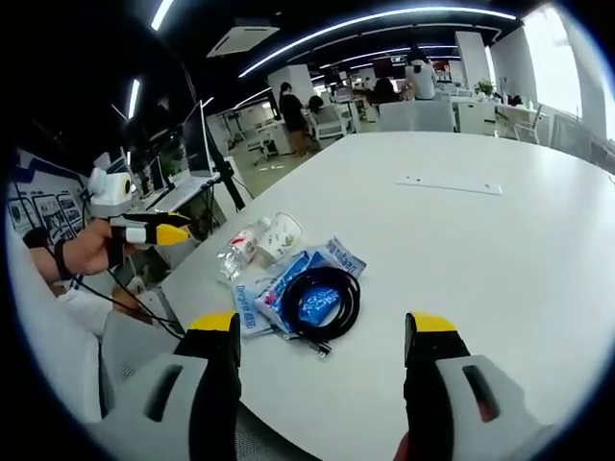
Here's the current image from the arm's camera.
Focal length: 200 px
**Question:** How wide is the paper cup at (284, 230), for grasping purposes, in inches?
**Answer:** approximately 2.0in

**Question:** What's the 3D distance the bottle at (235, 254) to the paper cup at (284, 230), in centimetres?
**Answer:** approximately 11.5cm

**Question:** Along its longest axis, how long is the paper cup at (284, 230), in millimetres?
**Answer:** approximately 92mm

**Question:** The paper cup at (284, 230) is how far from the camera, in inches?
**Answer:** approximately 14.6in

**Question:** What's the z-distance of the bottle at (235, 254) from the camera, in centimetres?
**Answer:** approximately 38.2cm

